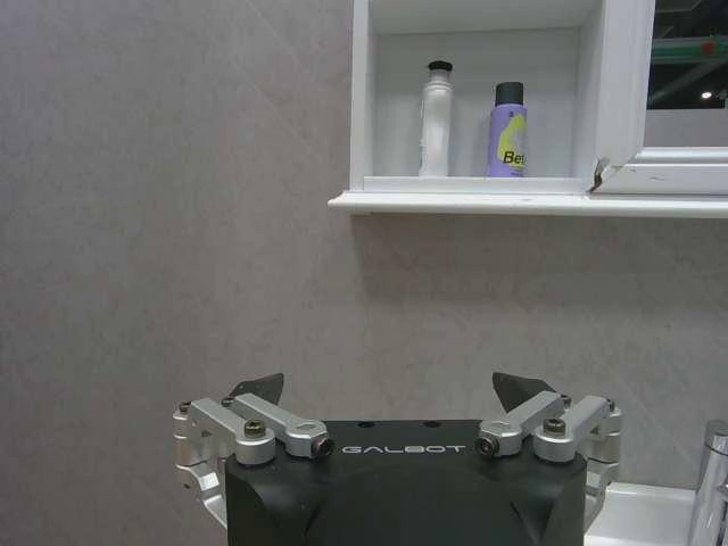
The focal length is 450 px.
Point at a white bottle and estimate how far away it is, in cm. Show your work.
Pixel: (435, 120)
Opposite edges: (420, 118), (451, 119)
Span in pixels = √((451 − 420)² + (119 − 118)²) = 31 px
Physical span ≈ 3.8 cm
Depth = focal length × physical span / span in pixels = 450 × 3.8 / 31 = 55.2 cm
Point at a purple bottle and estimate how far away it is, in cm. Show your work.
Pixel: (511, 130)
Opposite edges: (490, 129), (526, 130)
Span in pixels = √((526 − 490)² + (130 − 129)²) = 36 px
Physical span ≈ 4.2 cm
Depth = focal length × physical span / span in pixels = 450 × 4.2 / 36 = 52.5 cm
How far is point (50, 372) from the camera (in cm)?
73.4
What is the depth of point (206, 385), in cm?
69.6
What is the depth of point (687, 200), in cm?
46.8
